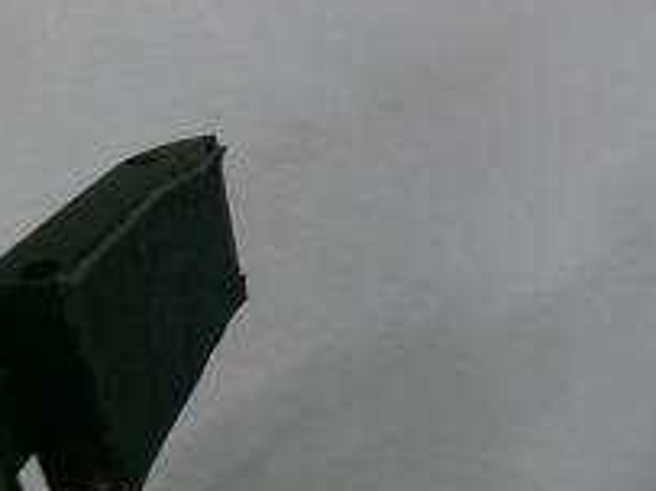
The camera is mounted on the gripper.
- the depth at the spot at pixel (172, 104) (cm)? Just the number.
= 16.3
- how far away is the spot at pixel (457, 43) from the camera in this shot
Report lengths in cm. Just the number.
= 16.3
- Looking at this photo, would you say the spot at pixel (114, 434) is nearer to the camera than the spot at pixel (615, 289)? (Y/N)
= Y
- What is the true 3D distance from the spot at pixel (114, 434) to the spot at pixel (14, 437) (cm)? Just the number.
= 0.9
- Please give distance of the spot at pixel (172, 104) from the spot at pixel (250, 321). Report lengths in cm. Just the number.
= 5.6
